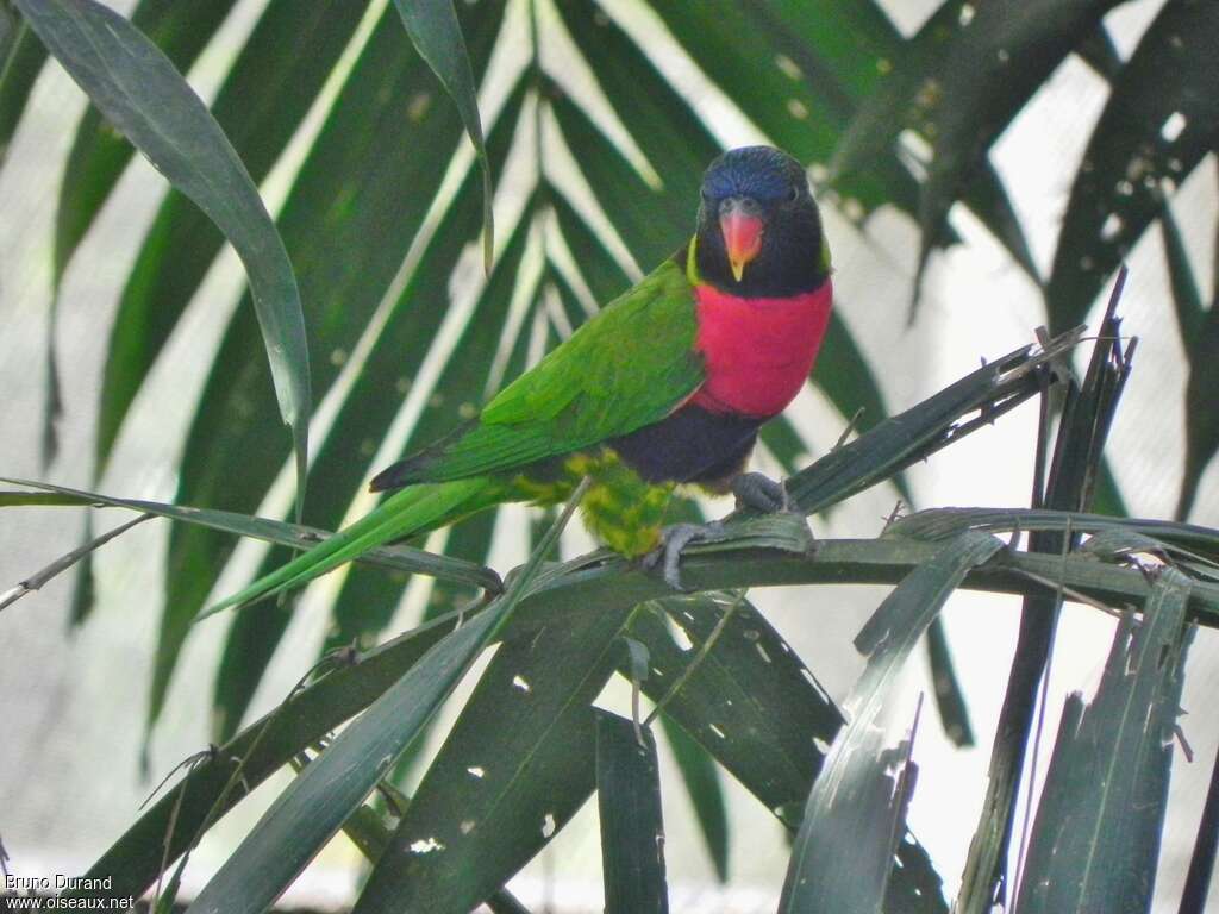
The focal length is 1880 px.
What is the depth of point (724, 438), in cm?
63.1
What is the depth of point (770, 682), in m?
0.461
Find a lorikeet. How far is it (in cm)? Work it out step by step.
Position in the image: (637, 386)
Edges: (226, 605), (826, 249)
Apparent size = sqrt((826 - 226)^2 + (605 - 249)^2) = 698 px
Real size ≈ 23.0 cm
Distance from the camera = focal length * real size / apparent size = 1880 * 23.0 / 698 = 61.9 cm
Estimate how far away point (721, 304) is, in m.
0.631
